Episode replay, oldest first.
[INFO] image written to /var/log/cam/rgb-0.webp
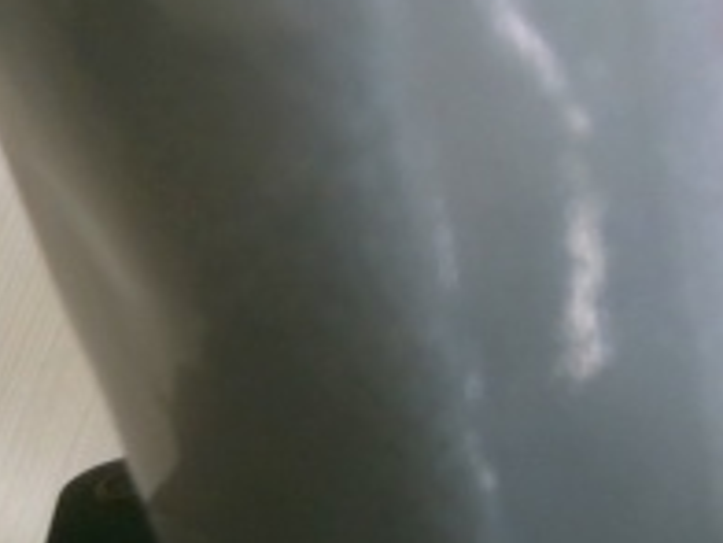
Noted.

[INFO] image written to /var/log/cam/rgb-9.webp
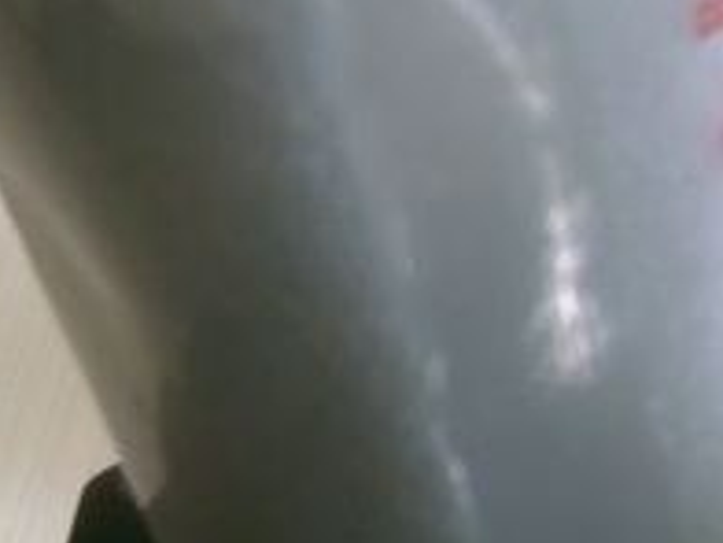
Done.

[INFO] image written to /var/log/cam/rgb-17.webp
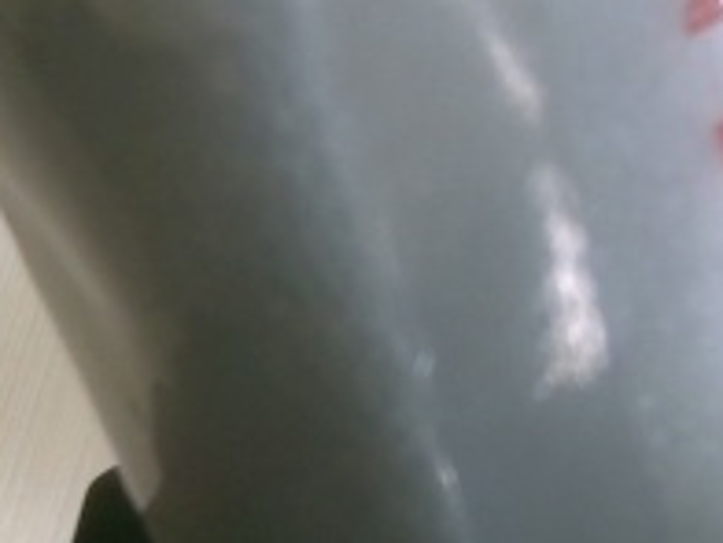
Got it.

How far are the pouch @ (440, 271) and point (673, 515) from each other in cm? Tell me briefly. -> That's roughly 2.6 cm.
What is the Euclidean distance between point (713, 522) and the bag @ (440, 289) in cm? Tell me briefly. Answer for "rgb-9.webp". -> About 2.8 cm, straight-line.
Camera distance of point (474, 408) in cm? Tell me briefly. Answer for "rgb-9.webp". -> 5.5 cm from the camera.
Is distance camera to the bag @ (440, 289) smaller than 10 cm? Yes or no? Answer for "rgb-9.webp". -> yes
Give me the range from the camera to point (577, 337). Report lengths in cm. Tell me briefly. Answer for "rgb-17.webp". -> I'd estimate 5.5 cm.
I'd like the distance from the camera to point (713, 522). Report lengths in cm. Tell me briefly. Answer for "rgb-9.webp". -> Point (713, 522) sits about 5.9 cm away.
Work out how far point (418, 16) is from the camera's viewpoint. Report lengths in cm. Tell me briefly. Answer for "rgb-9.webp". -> I'd estimate 5.0 cm.
